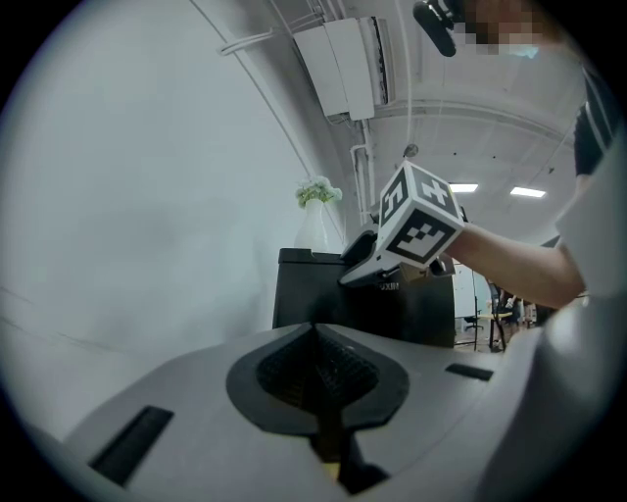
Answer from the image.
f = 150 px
| farther target (the point at (414, 296), the point at (414, 243)) | point at (414, 296) |
| the point at (360, 256) or the point at (338, 246) farther away | point at (338, 246) |
| the point at (362, 164) depth value (m) | 1.84 |
| which nearer the point at (367, 199) vs the point at (344, 128) | point at (344, 128) |
